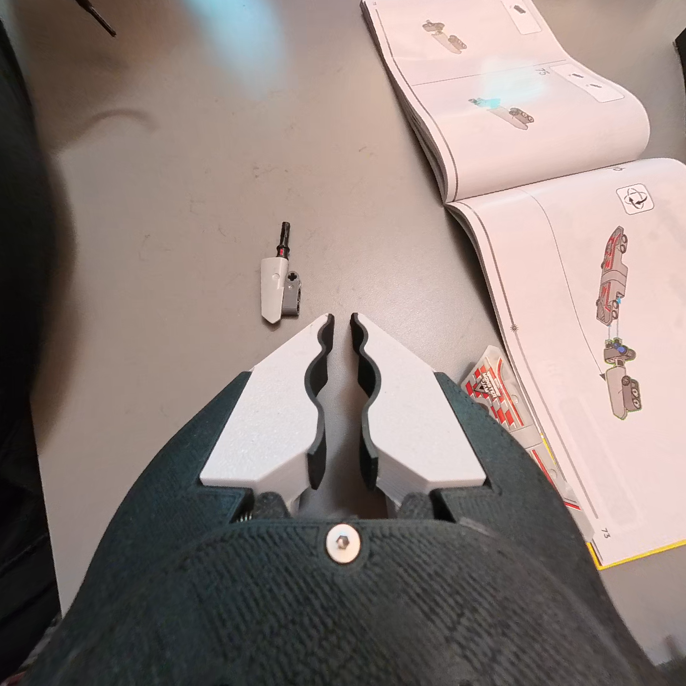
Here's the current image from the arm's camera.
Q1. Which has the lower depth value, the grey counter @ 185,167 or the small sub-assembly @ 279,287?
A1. small sub-assembly

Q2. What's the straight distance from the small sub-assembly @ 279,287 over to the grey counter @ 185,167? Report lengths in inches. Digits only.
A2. 4.3

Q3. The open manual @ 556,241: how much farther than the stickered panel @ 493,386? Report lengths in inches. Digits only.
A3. 0.9

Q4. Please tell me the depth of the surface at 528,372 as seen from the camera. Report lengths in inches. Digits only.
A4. 5.7

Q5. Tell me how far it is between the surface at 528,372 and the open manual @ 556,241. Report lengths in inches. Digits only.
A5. 2.8

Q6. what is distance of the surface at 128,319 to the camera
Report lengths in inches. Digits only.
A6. 6.1

